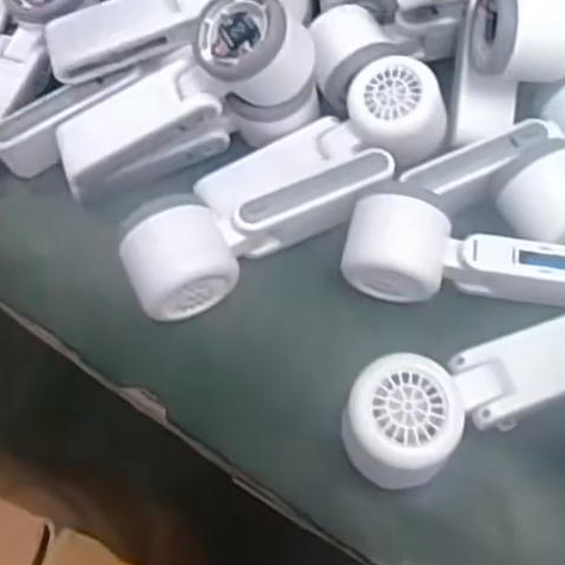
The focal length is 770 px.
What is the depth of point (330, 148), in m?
0.472
